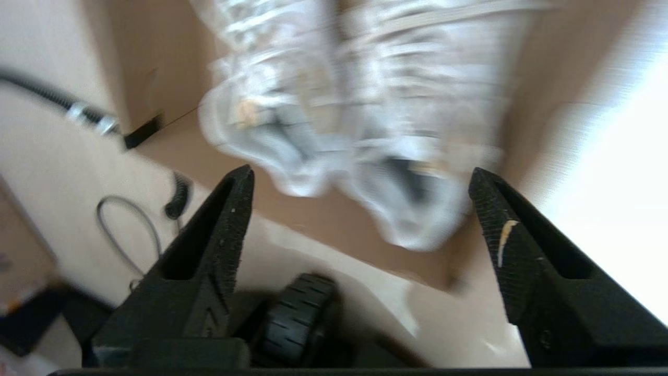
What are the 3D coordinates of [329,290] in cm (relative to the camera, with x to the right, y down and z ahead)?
(-1.0, 14.9, 49.5)

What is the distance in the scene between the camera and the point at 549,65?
0.236 meters

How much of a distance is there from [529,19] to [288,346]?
43.0cm

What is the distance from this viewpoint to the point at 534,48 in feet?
0.763

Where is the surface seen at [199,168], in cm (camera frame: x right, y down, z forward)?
(-13.4, -2.1, 33.0)

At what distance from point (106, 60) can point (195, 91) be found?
0.313 feet

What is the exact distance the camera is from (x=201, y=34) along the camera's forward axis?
345 millimetres

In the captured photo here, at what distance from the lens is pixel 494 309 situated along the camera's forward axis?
16.81 inches

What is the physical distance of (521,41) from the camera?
23.1 centimetres

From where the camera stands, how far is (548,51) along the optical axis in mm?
232

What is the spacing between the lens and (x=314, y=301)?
47.4 centimetres

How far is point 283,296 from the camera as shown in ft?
1.565

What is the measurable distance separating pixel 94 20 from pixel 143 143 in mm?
118
